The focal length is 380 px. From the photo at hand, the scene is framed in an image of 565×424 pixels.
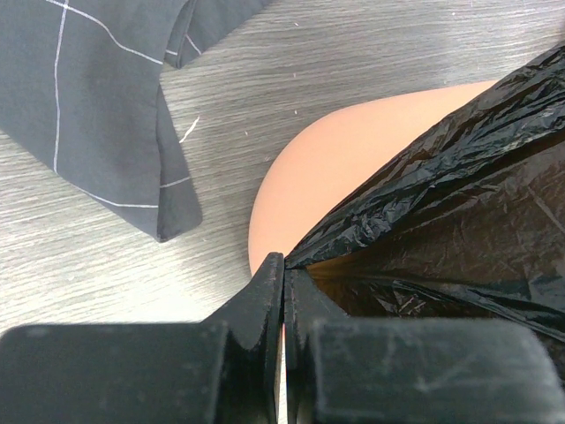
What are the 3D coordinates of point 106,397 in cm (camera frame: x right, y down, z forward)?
(-1.4, 1.5, 3.0)

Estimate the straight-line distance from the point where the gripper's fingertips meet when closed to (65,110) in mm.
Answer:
158

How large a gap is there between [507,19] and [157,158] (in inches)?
13.79

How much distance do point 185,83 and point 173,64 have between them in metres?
0.015

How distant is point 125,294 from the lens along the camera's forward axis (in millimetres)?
275

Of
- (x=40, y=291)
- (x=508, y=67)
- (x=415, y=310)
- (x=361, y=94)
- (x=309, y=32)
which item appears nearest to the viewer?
(x=415, y=310)

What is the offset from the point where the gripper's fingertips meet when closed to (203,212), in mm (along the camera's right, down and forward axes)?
(-59, -18, 135)

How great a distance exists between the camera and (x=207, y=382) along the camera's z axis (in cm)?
3.1

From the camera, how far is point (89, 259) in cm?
26.1

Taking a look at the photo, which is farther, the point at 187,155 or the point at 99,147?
the point at 187,155

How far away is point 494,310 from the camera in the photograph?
4.08 inches

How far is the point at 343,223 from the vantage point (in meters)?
0.124

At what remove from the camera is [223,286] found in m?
0.304

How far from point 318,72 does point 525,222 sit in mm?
221

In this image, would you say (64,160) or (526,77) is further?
(64,160)

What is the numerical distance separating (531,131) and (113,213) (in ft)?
0.793

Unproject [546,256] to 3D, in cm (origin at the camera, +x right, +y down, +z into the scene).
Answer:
(7.3, 1.2, 10.2)

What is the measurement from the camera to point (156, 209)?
0.242m

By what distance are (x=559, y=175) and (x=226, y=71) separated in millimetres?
218

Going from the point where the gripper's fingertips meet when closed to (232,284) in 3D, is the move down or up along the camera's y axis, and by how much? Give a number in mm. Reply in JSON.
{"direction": "down", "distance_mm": 40}

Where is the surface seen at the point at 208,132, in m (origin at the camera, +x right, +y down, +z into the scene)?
(-0.052, -0.057, 0.274)

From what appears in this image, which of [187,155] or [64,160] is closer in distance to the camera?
[64,160]

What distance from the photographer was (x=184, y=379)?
31mm

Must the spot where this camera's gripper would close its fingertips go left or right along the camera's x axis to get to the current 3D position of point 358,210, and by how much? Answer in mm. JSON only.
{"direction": "right", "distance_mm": 25}

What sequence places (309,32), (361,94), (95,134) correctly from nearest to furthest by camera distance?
1. (95,134)
2. (309,32)
3. (361,94)

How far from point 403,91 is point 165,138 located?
0.206 m

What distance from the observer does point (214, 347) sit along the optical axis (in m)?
0.034
